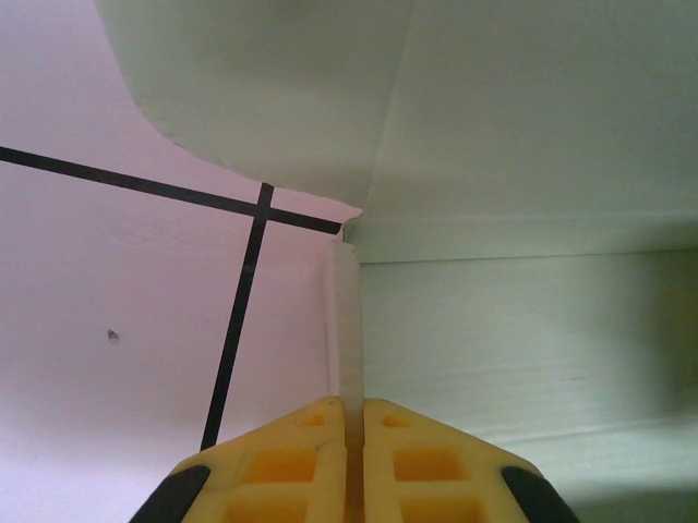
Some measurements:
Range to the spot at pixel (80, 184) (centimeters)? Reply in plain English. The camera is 12.5 cm from the spot at pixel (80, 184).
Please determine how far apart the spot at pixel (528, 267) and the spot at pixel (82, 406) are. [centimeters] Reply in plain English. Somewhere around 13.8 cm.
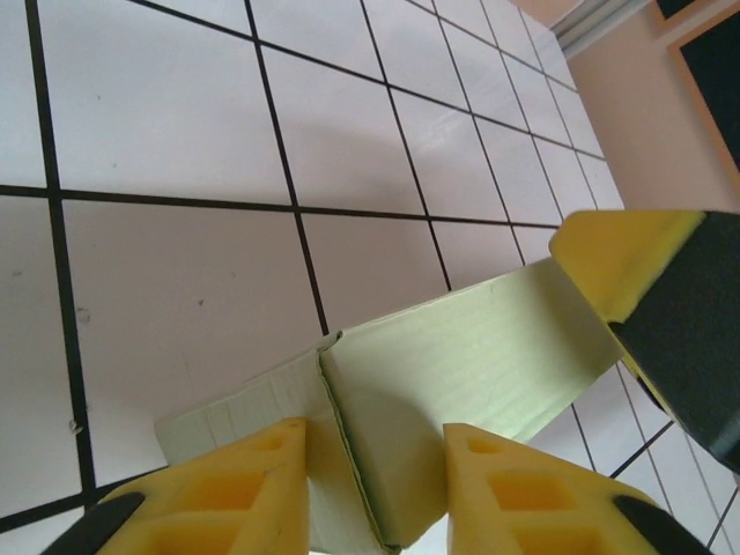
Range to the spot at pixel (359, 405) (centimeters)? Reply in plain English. The camera is 8.6 cm from the spot at pixel (359, 405).
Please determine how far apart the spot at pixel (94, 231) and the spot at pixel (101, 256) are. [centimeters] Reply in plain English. Somewhere around 0.9 cm.
